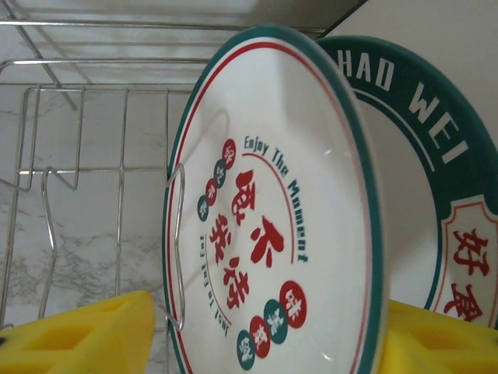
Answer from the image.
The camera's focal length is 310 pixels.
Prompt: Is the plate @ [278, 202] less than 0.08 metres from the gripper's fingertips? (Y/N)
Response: Y

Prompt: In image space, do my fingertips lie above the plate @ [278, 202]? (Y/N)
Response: N

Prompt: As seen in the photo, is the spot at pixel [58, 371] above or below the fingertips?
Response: below

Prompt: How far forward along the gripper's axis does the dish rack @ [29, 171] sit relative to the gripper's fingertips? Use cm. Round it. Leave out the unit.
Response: 14

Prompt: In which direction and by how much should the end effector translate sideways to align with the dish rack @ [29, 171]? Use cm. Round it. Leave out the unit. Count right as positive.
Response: -17

